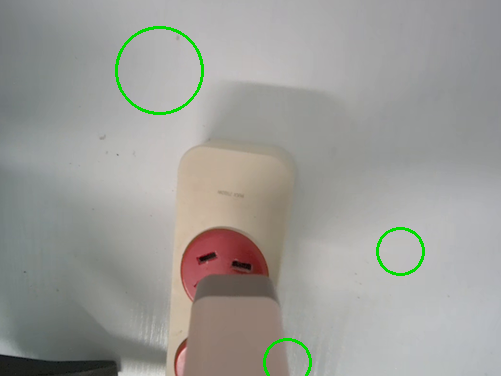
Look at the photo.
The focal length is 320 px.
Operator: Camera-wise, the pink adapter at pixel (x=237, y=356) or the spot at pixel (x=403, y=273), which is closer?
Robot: The pink adapter at pixel (x=237, y=356)
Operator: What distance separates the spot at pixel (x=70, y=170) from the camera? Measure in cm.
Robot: 16.4 cm
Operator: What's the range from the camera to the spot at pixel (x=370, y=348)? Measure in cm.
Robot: 15.7 cm
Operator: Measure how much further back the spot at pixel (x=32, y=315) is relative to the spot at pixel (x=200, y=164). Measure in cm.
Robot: 5.9 cm
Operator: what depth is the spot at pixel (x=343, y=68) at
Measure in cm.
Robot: 13.9 cm
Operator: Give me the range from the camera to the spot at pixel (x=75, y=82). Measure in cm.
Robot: 15.6 cm
